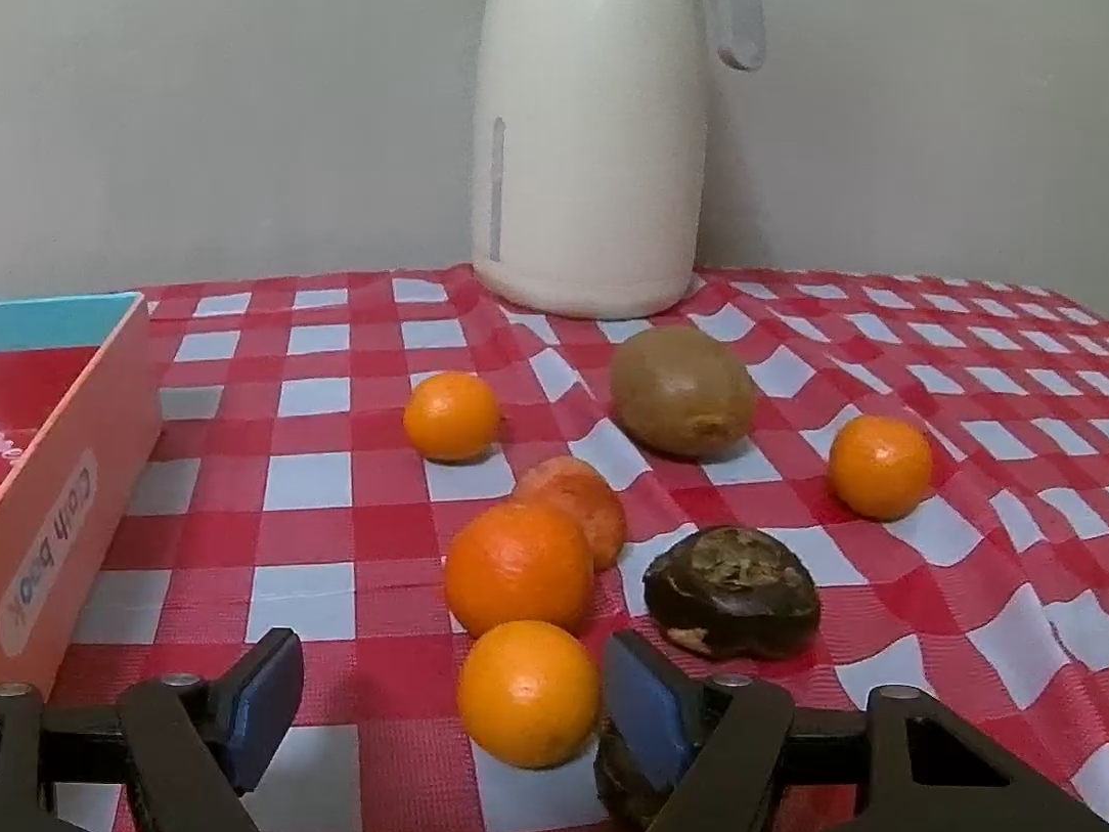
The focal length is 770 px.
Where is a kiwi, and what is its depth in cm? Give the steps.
Position in the image: (680, 390)
Opposite edges: (609, 371), (756, 410)
Size in the image = √((756 - 609)² + (410 - 371)²) = 152 px
Real size ≈ 5.5 cm
Depth = focal length · real size / size in the image = 770 · 5.5 / 152 = 27.9 cm
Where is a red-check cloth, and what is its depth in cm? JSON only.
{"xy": [341, 562], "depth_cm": 22.2}
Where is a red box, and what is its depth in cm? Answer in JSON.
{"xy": [64, 511], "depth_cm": 18.4}
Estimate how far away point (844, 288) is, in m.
0.454
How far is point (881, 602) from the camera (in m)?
0.200
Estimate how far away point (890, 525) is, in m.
0.232
